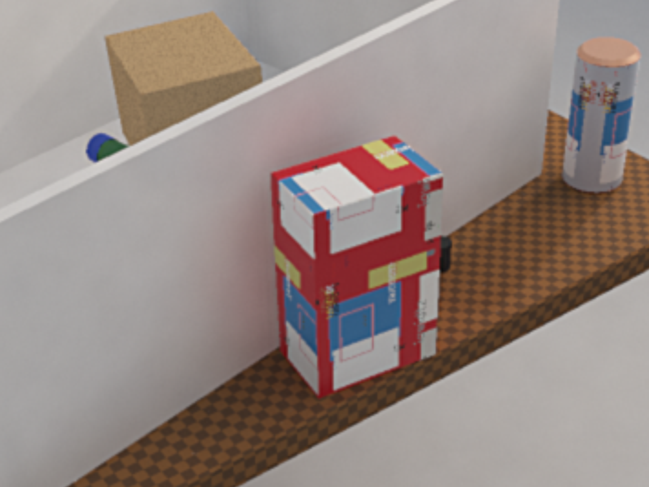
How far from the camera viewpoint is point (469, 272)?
0.956 m

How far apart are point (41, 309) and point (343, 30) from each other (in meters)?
0.583

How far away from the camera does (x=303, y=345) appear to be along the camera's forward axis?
0.826 meters

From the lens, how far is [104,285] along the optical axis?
2.348 ft

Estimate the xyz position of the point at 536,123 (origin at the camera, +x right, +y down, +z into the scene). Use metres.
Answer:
(0.191, -0.109, 1.038)

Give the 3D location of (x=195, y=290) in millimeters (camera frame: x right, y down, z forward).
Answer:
(-89, 33, 783)

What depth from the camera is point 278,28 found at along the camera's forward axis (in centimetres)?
124.1

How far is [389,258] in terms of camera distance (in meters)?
0.793

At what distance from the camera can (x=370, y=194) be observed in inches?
29.83

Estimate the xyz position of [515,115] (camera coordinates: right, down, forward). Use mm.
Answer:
(166, -112, 1005)

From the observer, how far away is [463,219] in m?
1.011

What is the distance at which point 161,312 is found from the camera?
2.511ft

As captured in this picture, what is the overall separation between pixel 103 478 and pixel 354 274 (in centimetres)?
22.2

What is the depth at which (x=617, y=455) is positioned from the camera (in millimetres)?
1863
